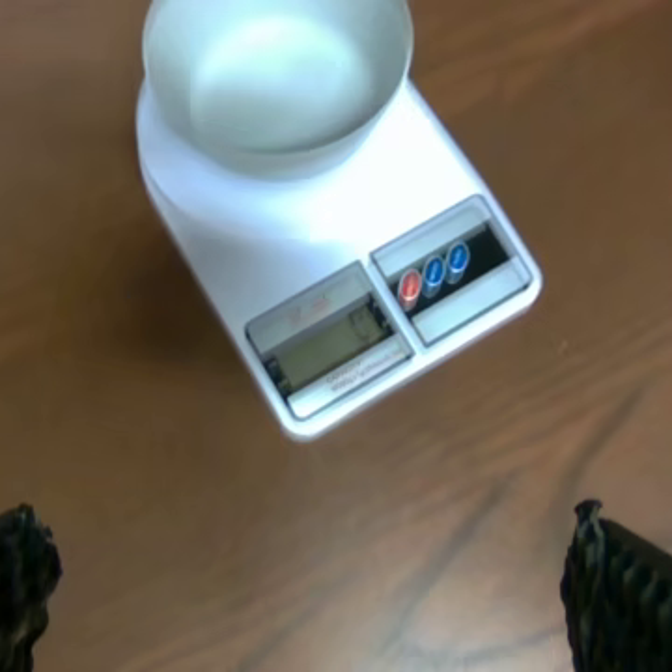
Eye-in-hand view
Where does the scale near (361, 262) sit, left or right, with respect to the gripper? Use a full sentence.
Aligning the TCP with the scale near (361, 262) requires a shift to the right.

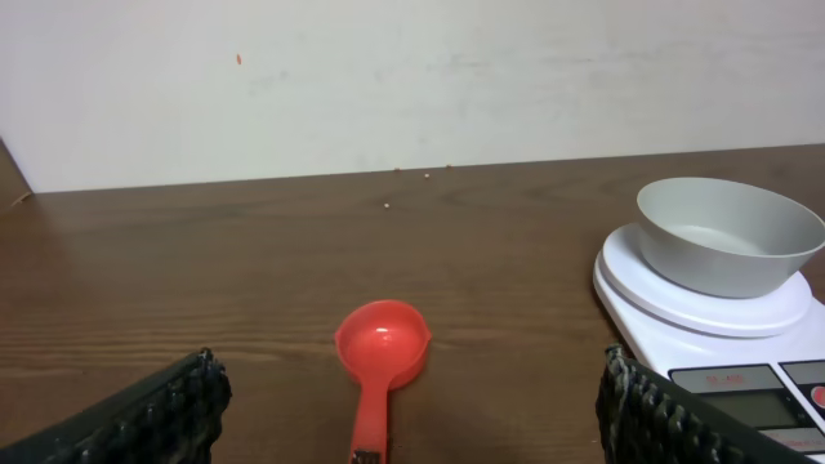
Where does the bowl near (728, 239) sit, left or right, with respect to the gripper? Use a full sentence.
Aligning the TCP with the bowl near (728, 239) requires a shift to the right.

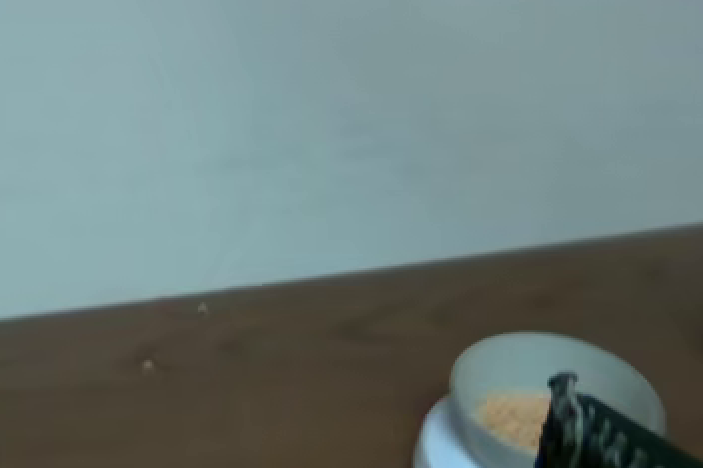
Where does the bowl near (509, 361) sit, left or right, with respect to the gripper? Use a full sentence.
Aligning the TCP with the bowl near (509, 361) requires a shift to the right.

